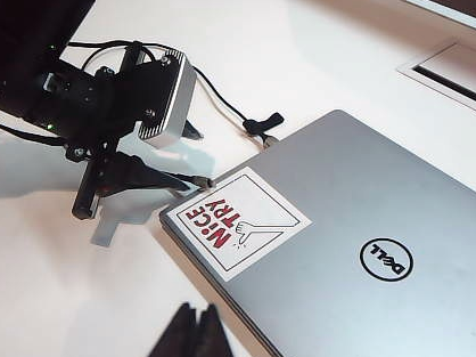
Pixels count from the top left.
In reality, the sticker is 88 millimeters wide.
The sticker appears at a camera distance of 442 millimeters.
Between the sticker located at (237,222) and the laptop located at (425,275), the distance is 154 millimeters.
